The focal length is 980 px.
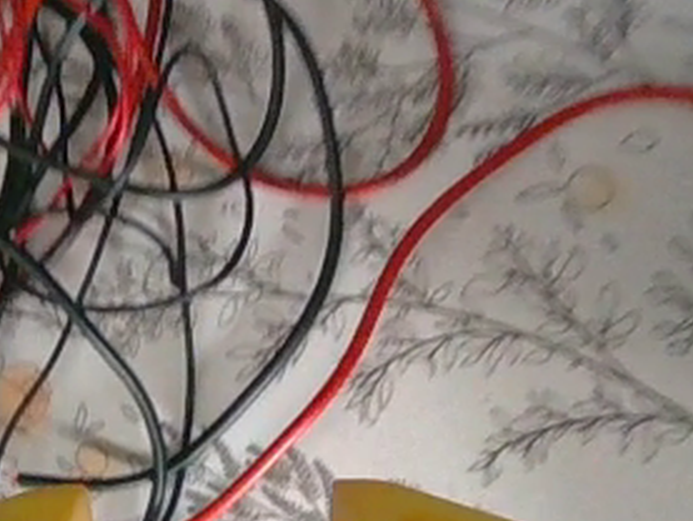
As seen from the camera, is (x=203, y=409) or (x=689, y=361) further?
(x=203, y=409)

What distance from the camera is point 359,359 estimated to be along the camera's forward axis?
0.729 ft

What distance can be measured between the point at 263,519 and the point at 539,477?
6.0cm

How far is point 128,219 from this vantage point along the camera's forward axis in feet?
0.776

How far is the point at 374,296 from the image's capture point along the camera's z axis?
21.1 centimetres

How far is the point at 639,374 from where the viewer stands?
208 millimetres

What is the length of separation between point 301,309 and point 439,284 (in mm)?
32

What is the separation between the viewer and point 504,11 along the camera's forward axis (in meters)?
0.221

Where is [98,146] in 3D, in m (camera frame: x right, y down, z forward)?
(-0.062, -0.028, 0.238)

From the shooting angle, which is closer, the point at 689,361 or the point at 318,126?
the point at 689,361

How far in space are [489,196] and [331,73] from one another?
4.7 centimetres

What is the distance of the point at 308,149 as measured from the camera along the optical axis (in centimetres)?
23.0

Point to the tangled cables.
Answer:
(31,71)

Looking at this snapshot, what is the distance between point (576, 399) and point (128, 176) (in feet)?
0.362

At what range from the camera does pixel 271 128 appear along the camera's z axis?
0.226 meters

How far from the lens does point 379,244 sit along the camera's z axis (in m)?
0.224

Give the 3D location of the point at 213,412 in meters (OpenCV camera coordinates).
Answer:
(-0.031, 0.035, 0.230)
